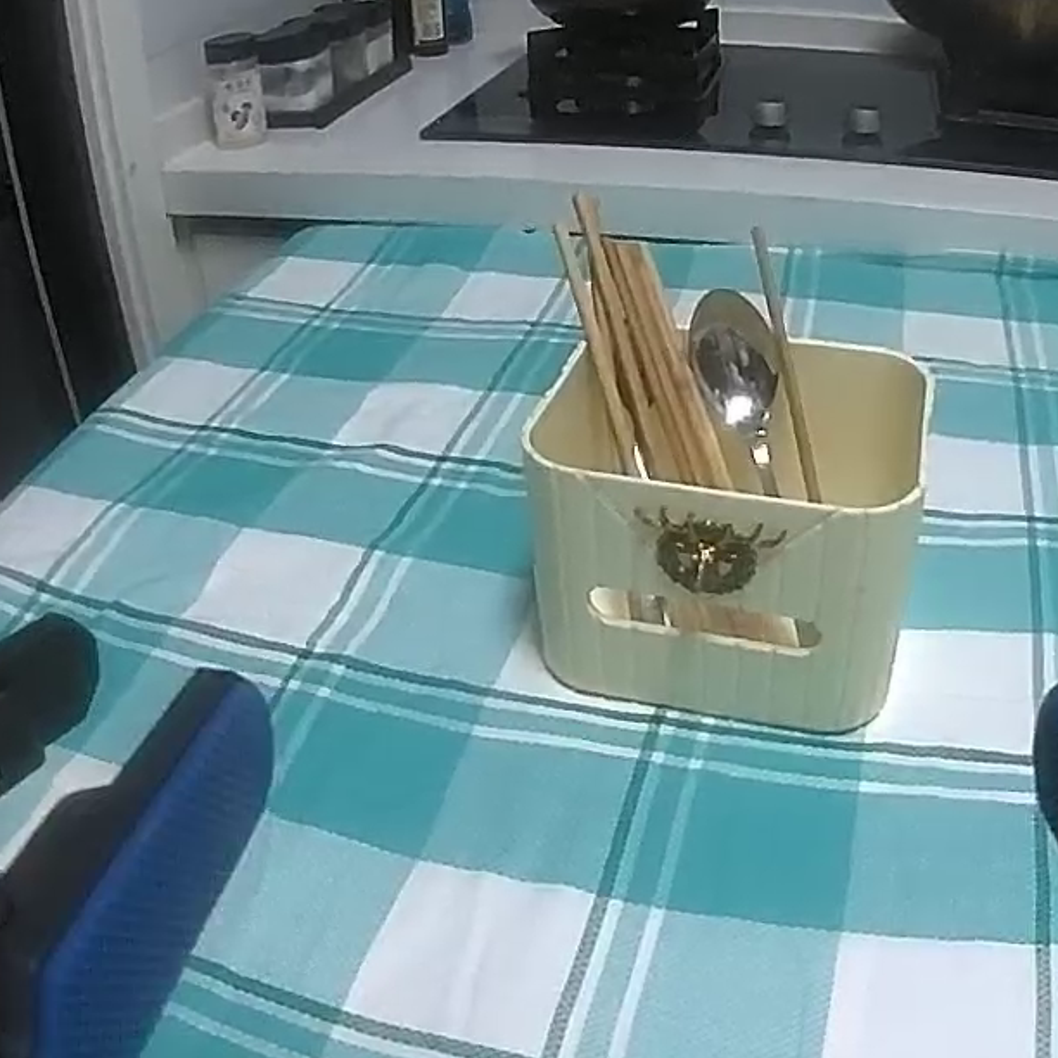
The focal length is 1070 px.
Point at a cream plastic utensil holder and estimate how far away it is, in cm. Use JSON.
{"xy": [612, 543], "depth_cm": 41.7}
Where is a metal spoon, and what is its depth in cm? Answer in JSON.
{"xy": [728, 341], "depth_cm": 48.4}
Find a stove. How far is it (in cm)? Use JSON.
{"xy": [623, 83], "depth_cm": 106.3}
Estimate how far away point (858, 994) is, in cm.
32.9
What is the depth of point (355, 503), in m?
0.59
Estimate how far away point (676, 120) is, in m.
1.02
